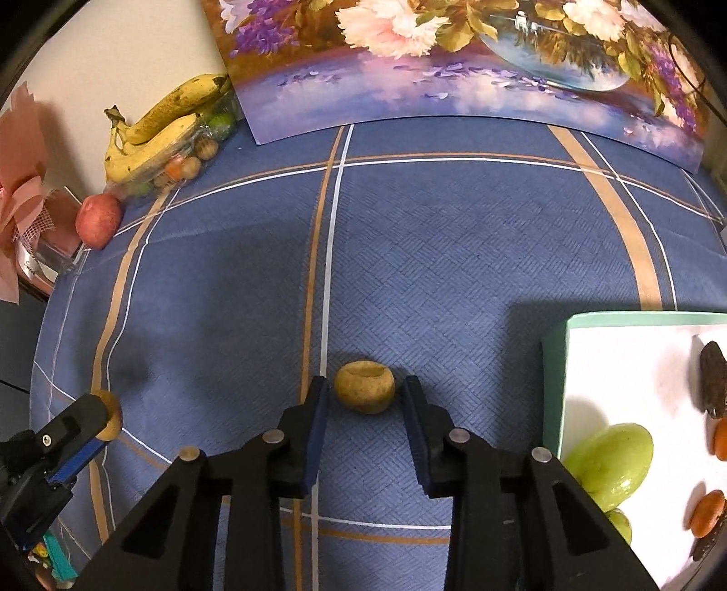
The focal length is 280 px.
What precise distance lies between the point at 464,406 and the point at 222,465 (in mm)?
101

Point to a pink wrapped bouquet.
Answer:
[23,200]

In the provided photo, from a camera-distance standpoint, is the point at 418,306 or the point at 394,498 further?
the point at 418,306

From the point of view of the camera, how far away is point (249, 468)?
6.2 centimetres

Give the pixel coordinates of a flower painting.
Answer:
(455,59)

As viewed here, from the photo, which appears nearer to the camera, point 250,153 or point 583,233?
point 583,233

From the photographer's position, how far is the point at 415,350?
12.9cm

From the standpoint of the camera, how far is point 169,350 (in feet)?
0.53

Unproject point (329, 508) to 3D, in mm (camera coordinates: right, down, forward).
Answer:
(-16, 95, 109)

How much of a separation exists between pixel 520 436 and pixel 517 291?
0.238 feet

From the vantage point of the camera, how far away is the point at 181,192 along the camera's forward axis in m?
0.24

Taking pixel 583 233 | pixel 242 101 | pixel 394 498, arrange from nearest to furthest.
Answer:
pixel 394 498 < pixel 583 233 < pixel 242 101

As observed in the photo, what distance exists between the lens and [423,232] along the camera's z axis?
15.2 cm

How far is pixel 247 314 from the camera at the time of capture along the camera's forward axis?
156mm

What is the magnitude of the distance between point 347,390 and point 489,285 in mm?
87

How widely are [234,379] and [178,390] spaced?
0.05 m

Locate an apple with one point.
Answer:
(98, 221)

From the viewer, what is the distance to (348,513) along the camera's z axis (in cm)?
10.7

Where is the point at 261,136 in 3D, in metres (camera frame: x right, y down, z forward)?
(-0.101, -0.177, 0.226)

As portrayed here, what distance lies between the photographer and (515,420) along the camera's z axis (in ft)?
0.35
